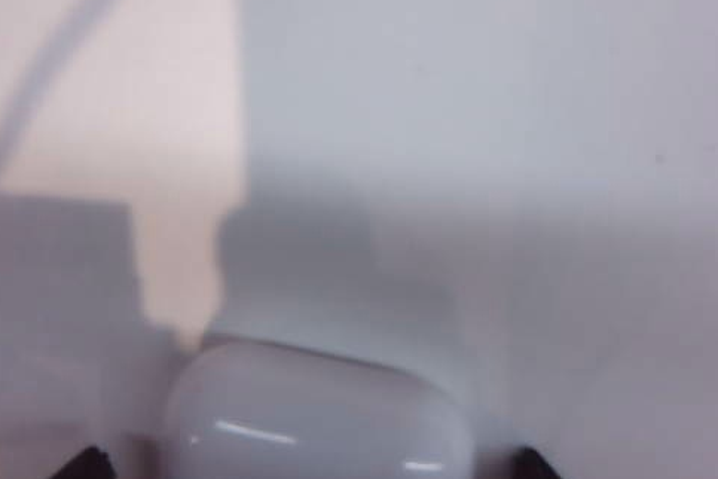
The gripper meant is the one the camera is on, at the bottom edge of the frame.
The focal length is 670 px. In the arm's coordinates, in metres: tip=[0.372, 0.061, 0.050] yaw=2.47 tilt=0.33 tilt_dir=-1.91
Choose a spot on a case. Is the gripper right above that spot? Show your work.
Case: at (318, 467)
Where the gripper would land: (315, 475)
Offset right in the picture ≈ 0.002 m
Offset up in the picture ≈ 0.007 m
Picture right, in the arm's axes = (cos(yaw), sin(yaw)) = (cos(2.47), sin(2.47)) = (-0.783, 0.622)
Picture up, in the arm's axes = (-sin(yaw), cos(yaw)) = (-0.622, -0.783)
Move = offset right * picture right + offset up * picture up = 0.002 * (-0.783, 0.622) + 0.007 * (-0.622, -0.783) = (-0.006, -0.004) m
Goal = tip + move = (0.372, 0.061) + (-0.006, -0.004) = (0.366, 0.057) m
Length of the move = sqrt((-0.006)^2 + (-0.004)^2) = 0.007 m
Lined up (within 0.02 m)? 0.007 < 0.02, so yes
